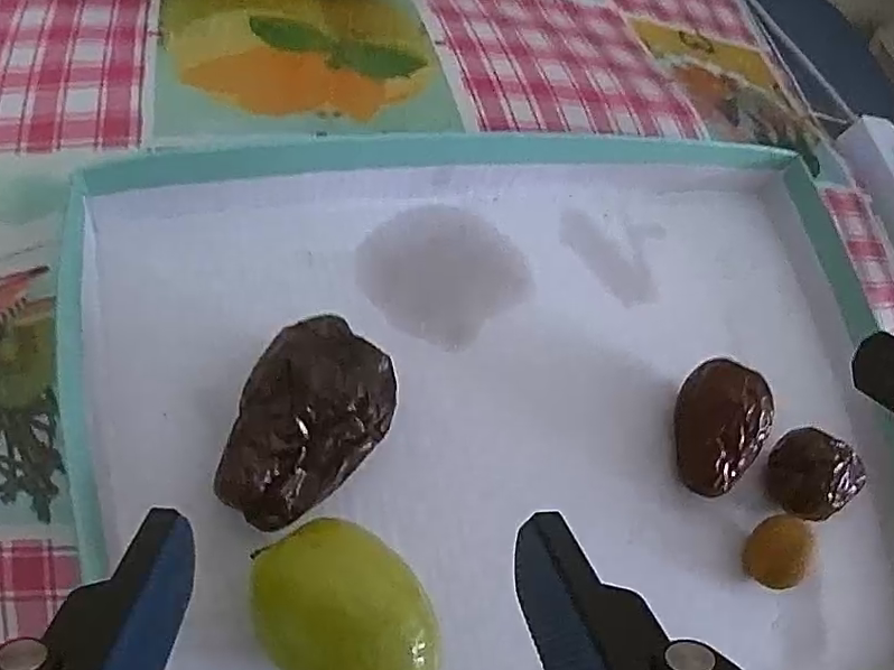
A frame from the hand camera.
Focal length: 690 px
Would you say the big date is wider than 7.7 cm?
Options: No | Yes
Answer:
No
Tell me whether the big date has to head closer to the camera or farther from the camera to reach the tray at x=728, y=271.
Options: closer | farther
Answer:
farther
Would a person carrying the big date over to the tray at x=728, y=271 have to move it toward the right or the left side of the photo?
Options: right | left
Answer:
right
